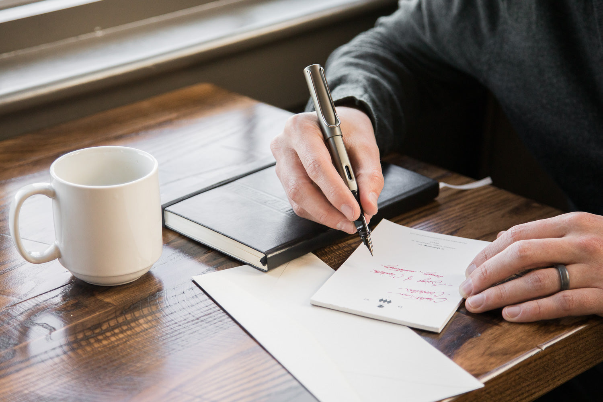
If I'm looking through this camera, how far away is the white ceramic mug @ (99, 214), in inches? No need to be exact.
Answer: 22 inches.
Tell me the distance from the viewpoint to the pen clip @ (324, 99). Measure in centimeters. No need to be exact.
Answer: 66 centimeters.
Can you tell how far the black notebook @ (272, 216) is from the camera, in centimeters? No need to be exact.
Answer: 66 centimeters.
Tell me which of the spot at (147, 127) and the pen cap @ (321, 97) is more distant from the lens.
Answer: The spot at (147, 127).
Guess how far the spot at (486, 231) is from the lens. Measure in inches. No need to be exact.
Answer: 26 inches.
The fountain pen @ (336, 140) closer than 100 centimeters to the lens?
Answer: Yes.
